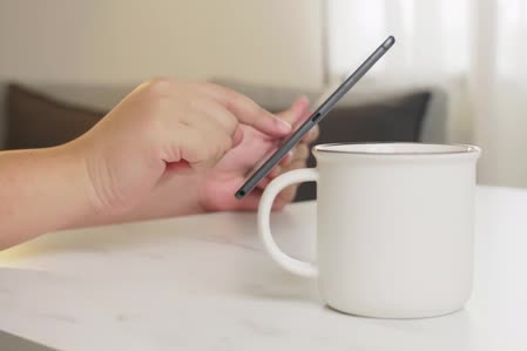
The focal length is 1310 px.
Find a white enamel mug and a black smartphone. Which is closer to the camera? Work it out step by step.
White enamel mug: at (387, 228), depth ≈ 72.6 cm
Black smartphone: at (312, 120), depth ≈ 80.3 cm
Comparison: 72.6 < 80.3
Closer to the camera: white enamel mug
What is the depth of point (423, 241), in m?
0.728
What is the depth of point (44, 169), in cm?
95.5
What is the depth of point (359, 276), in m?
0.731
